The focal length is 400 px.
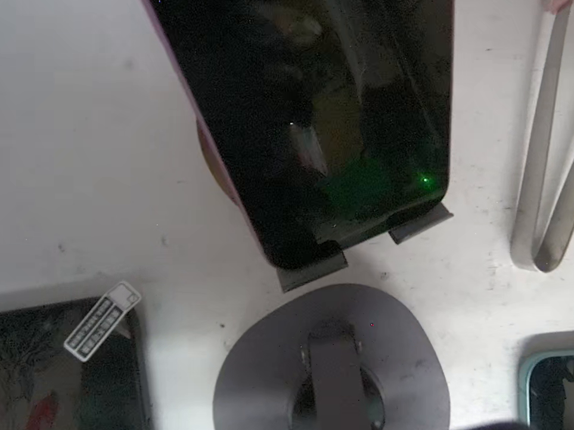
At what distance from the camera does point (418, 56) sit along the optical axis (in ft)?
0.352

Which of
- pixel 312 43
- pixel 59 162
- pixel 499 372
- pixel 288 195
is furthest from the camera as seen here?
pixel 59 162

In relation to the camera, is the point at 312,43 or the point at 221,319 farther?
the point at 221,319

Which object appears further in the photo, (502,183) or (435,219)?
(502,183)

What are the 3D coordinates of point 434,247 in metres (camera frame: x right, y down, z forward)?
(0.067, 0.014, 0.173)

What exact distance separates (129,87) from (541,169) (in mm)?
185

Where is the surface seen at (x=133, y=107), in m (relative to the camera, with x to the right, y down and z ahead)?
(-0.060, -0.041, 0.186)

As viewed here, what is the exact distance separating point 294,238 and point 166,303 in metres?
0.071

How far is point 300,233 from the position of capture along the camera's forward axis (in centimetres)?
13.6

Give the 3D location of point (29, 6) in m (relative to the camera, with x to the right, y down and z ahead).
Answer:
(-0.100, -0.078, 0.192)

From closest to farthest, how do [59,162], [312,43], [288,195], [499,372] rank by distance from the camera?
[312,43] → [288,195] → [499,372] → [59,162]

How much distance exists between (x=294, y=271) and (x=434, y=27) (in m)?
0.087

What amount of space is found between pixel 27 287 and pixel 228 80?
0.433 ft

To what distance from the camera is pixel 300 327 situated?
0.485 feet

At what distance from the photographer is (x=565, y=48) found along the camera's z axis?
0.580 feet

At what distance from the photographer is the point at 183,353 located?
17.7cm

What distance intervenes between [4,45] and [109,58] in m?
0.038

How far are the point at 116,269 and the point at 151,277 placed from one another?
0.044 feet

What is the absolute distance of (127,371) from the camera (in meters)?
0.170

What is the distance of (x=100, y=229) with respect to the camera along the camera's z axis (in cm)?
18.3

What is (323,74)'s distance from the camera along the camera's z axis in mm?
105

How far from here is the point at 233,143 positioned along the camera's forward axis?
11.1 cm
